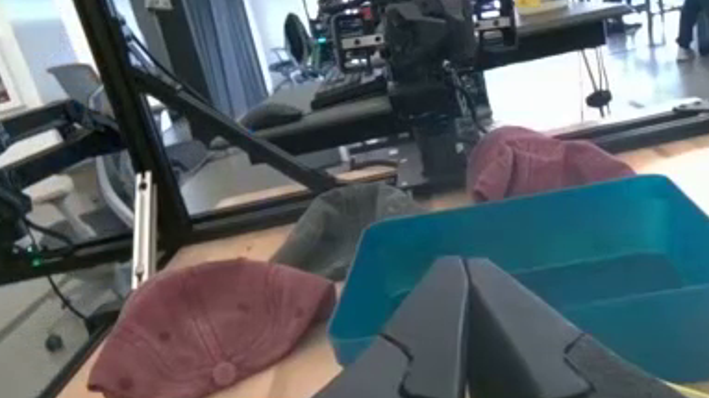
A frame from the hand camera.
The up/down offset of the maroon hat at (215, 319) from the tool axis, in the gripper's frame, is 21.4 cm down.
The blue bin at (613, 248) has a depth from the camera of 49.4 cm.
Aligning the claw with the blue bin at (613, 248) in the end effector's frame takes 15.8 cm right and 17.1 cm down.
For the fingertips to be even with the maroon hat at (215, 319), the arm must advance 31.0 cm.
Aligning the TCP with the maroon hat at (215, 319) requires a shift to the left.
